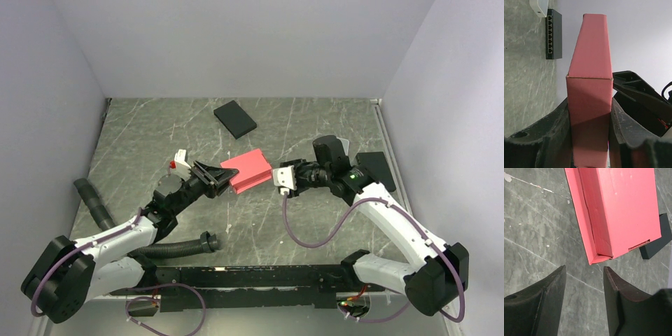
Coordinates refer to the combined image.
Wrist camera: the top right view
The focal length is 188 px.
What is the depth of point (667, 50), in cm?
75.3
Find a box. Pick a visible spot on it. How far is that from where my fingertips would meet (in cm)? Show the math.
Where the fingertips would meet: pixel (592, 99), depth: about 14.9 cm
Box: pixel (589, 81), depth: about 10.0 cm
Forward = object depth - fingertip depth = 10.0 - 14.9 = -4.9 cm
Right of the fingertips: about 0.0 cm
Down from the fingertips: about -1.6 cm
Total distance = sqrt(forward^2 + right^2 + down^2) = sqrt((-4.9)^2 + 0.0^2 + (-1.6)^2) = 5.2 cm
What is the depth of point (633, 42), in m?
0.76
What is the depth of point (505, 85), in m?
0.39
